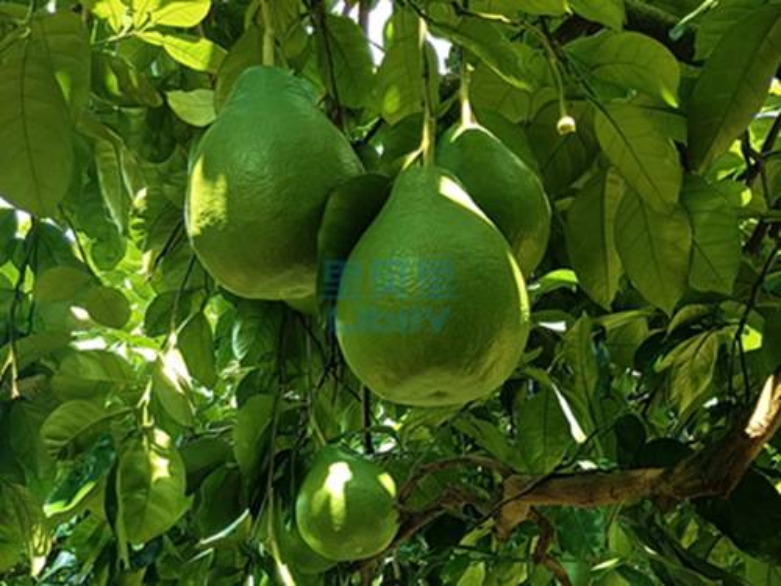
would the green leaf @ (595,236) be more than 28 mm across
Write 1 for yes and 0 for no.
1

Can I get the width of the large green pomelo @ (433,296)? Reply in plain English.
172 mm wide.

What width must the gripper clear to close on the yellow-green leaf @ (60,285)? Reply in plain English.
It's about 41 mm across.

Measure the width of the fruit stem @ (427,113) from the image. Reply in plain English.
Somewhere near 6 mm.

